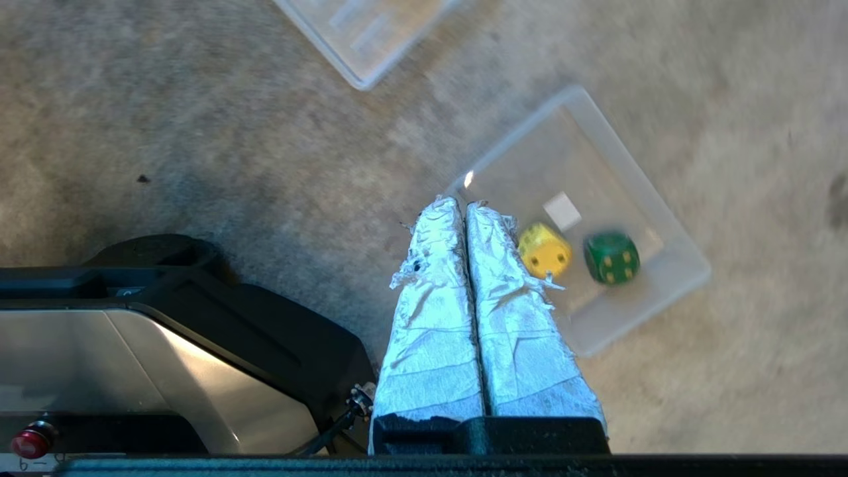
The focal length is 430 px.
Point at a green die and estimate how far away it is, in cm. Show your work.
Location: (611, 254)
Opposite edges: (605, 232), (618, 284)
Span in the image = √((618 - 605)² + (284 - 232)²) = 54 px
Actual span ≈ 6.4 cm
Distance from the camera = focal length × actual span / span in the image = 430 × 6.4 / 54 = 51.0 cm
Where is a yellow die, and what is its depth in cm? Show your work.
Location: (543, 247)
Opposite edges: (523, 232), (562, 271)
Span in the image = √((562 - 523)² + (271 - 232)²) = 55 px
Actual span ≈ 6.4 cm
Distance from the camera = focal length × actual span / span in the image = 430 × 6.4 / 55 = 50.0 cm
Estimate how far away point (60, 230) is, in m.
0.547
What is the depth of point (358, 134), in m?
0.497
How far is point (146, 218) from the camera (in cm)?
53.9
